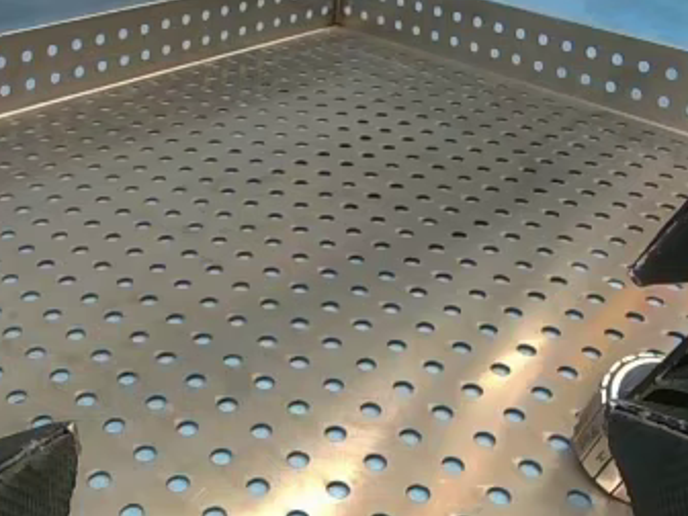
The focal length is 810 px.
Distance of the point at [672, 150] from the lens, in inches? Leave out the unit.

16.6

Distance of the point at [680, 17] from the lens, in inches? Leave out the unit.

24.7

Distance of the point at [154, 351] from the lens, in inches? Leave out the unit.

10.0

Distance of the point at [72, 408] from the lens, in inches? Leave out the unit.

9.0

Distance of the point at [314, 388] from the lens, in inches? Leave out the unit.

9.7

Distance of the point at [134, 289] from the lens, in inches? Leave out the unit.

11.0

